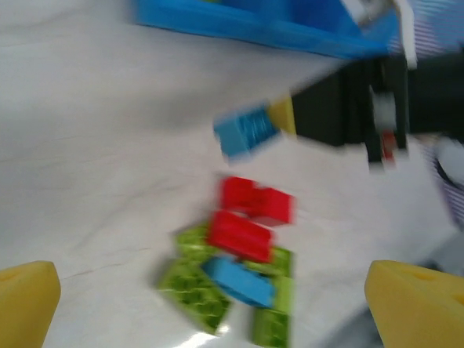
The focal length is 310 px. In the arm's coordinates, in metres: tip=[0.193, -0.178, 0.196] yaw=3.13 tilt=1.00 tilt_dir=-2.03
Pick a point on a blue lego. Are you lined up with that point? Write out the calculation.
Blue lego: at (244, 284)
Where the gripper would land, going straight down: (79, 288)
Offset right in the picture ≈ 0.131 m
Offset up in the picture ≈ 0.003 m
Picture right, in the arm's axes = (cos(yaw), sin(yaw)) = (cos(3.13), sin(3.13)) = (-1.000, 0.012)
Picture up, in the arm's axes = (-sin(yaw), cos(yaw)) = (-0.012, -1.000)
Move = offset right × picture right + offset up × picture up = 0.131 × (-1.000, 0.012) + 0.003 × (-0.012, -1.000) = (-0.131, -0.001) m
Goal = tip + move = (0.193, -0.178) + (-0.131, -0.001) = (0.062, -0.179) m
Length of the move = √((-0.131)² + (-0.001)²) = 0.131 m
Lined up (within 0.02 m)? 0.131 ≥ 0.02, so no
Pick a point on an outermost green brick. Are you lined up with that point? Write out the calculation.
Outermost green brick: at (185, 284)
Where the gripper would land, going straight down: (79, 288)
Offset right in the picture ≈ 0.080 m
Offset up in the picture ≈ 0.003 m
Picture right, in the arm's axes = (cos(yaw), sin(yaw)) = (cos(3.13), sin(3.13)) = (-1.000, 0.012)
Picture up, in the arm's axes = (-sin(yaw), cos(yaw)) = (-0.012, -1.000)
Move = offset right × picture right + offset up × picture up = 0.080 × (-1.000, 0.012) + 0.003 × (-0.012, -1.000) = (-0.080, -0.002) m
Goal = tip + move = (0.193, -0.178) + (-0.080, -0.002) = (0.113, -0.180) m
Length of the move = √((-0.080)² + (-0.002)²) = 0.080 m
Lined up (within 0.02 m)? 0.080 ≥ 0.02, so no
